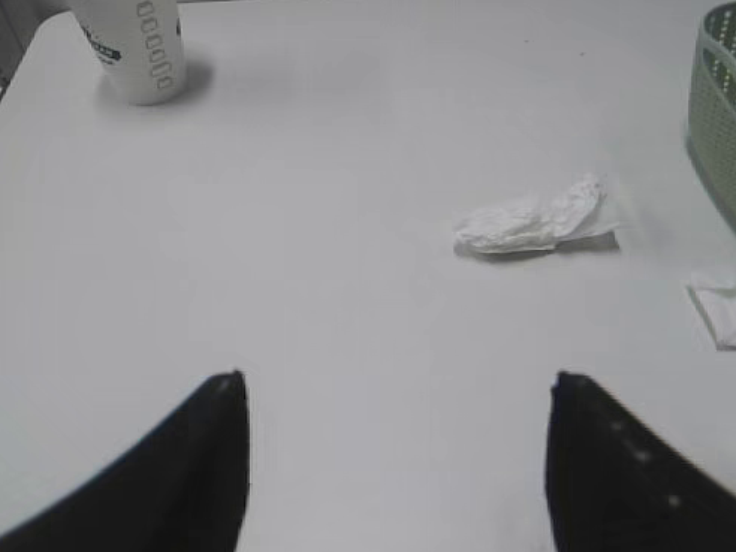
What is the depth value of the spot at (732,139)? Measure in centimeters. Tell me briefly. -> Its depth is about 43.6 cm.
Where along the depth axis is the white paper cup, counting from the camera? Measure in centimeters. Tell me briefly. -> 51.1 cm, roughly.
